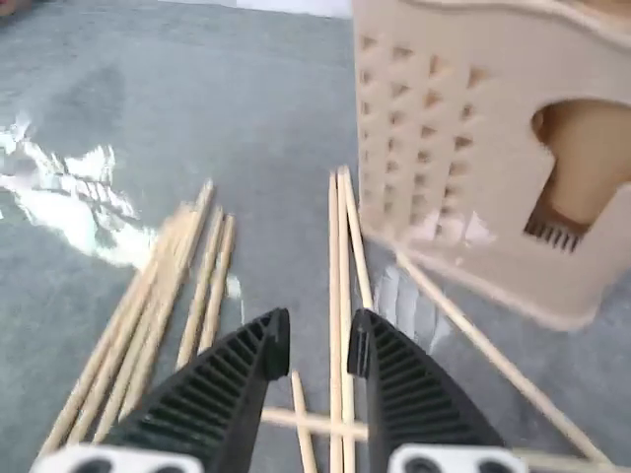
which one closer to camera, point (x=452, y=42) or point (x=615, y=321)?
point (x=452, y=42)
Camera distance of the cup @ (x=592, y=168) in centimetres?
16.3
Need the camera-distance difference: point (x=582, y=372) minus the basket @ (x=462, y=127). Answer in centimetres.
4.4
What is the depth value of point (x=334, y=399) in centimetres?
22.0
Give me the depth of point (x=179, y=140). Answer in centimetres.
35.4
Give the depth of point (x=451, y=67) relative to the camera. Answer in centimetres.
16.1
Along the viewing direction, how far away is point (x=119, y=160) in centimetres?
34.3
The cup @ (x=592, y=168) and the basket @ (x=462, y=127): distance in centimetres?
4.9
